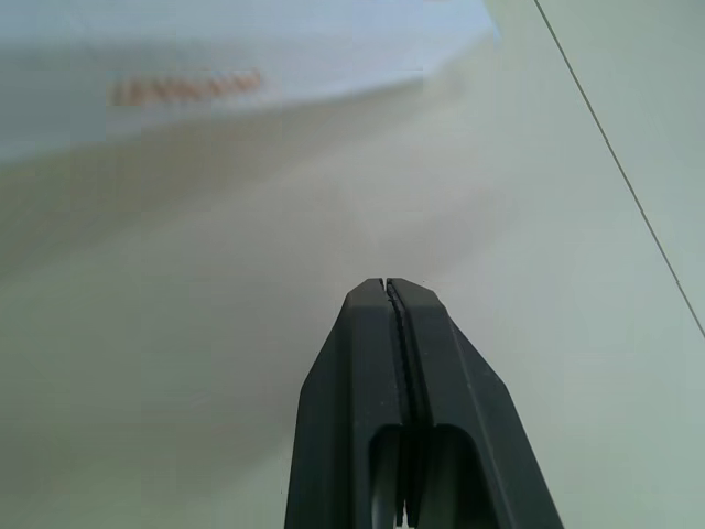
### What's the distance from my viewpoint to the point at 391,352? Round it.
around 3 inches

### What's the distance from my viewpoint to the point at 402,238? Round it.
around 5 inches

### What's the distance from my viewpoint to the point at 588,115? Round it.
around 8 inches

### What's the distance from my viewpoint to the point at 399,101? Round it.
around 6 inches

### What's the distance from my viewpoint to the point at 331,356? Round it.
around 3 inches

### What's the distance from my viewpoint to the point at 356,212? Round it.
around 5 inches

